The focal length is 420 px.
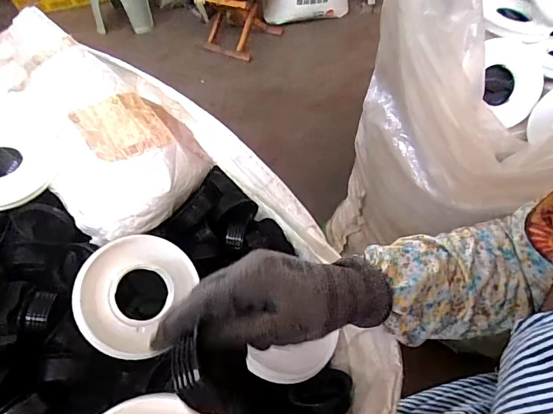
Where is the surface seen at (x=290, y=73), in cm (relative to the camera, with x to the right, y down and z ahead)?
(6.7, -61.3, 194.2)

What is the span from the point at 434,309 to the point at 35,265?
1.389ft

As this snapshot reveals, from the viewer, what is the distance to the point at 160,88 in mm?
514

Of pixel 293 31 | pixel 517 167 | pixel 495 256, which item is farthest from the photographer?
pixel 293 31

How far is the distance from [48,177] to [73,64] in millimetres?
137

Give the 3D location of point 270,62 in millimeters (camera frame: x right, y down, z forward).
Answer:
(-28, -654, 1923)

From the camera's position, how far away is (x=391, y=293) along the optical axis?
1.056 feet

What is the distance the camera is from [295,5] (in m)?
1.954

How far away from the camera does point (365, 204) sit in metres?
0.827

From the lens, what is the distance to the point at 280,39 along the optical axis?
1983mm

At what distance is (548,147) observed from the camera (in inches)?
16.81

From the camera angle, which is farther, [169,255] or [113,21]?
[113,21]

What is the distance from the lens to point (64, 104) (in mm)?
521

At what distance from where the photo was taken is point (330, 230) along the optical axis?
102.4cm

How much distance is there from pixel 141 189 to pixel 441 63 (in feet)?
1.262

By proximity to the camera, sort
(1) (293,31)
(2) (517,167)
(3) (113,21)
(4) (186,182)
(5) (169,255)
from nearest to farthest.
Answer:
(2) (517,167) → (5) (169,255) → (4) (186,182) → (1) (293,31) → (3) (113,21)

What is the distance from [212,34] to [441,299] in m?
1.912

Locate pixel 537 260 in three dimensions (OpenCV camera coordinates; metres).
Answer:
(0.219, 0.045, 0.349)

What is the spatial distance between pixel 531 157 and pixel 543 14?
38.6 centimetres

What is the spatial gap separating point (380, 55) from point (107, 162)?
19.89 inches

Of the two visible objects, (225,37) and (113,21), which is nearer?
(225,37)

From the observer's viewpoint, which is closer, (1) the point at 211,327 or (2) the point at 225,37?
(1) the point at 211,327

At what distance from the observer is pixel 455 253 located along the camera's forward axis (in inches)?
14.18
